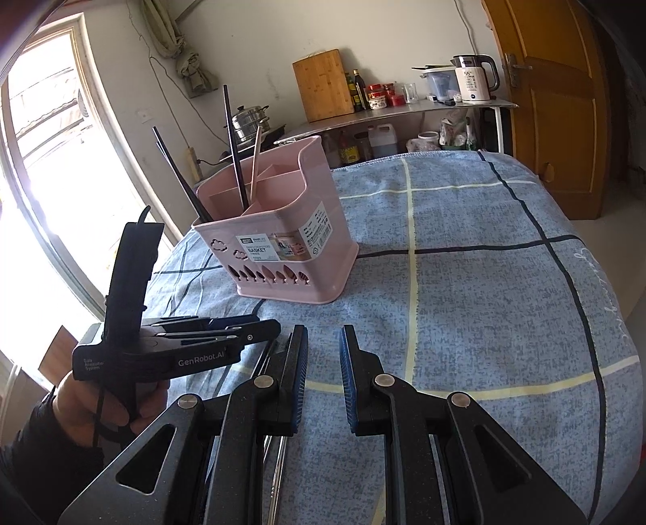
[INFO] depth to pixel (x=115, y=205) (m): 2.378
[INFO] dist the cutting board at (x=323, y=86) to the steel counter at (x=403, y=108) (m): 0.539
[INFO] measured distance the steamer pot at (x=250, y=116) to pixel (x=379, y=135) (m): 0.749
[INFO] pixel (x=433, y=135) to pixel (x=115, y=205) dist (m): 3.607
[INFO] the steamer pot at (x=250, y=116) vs the steel counter at (x=403, y=108) nearer: steel counter
[INFO] dist pixel (x=371, y=367) to pixel (x=461, y=208) (m): 0.274
